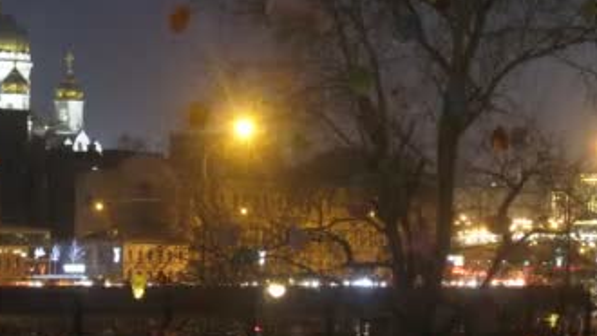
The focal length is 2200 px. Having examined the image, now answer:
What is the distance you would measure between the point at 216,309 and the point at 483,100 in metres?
15.6

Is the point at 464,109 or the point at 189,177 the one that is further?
the point at 189,177

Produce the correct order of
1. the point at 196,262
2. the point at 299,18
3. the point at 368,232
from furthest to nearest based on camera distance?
the point at 196,262 > the point at 368,232 > the point at 299,18

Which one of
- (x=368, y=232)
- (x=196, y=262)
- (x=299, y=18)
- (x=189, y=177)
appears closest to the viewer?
(x=299, y=18)

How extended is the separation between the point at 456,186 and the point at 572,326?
13729mm

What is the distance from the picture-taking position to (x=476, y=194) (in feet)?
110

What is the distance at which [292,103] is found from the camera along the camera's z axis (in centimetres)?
3001

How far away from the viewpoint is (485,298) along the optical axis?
121 ft

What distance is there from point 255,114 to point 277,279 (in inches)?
209

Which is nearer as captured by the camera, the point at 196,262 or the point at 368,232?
the point at 368,232

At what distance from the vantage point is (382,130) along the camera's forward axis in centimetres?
3033

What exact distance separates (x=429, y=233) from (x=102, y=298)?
35380 mm

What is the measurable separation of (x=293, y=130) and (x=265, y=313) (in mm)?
17174

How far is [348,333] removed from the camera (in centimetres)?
4402

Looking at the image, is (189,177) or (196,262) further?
(189,177)

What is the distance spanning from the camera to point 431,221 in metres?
33.1

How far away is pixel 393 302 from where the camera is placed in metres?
32.0

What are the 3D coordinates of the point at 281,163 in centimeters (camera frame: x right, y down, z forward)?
(-25, -7, 3182)

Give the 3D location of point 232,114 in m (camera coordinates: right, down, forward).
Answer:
(-0.91, -0.74, 30.35)

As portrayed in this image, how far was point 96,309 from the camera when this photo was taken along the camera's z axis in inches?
2273

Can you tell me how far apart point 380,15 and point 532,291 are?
18.4 metres

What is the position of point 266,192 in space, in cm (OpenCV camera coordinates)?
(-56, 43, 3867)

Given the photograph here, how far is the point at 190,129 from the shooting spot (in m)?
34.3
